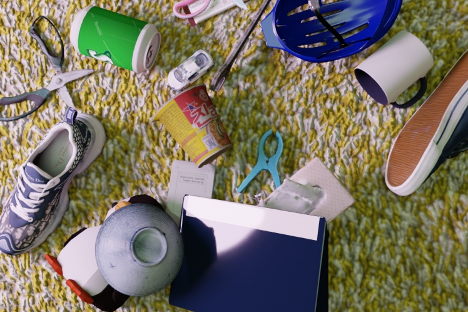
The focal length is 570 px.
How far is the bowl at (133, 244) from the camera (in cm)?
83.5
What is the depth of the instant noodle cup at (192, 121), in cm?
94.2
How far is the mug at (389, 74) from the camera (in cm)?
94.1
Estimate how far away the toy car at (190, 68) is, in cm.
99.9
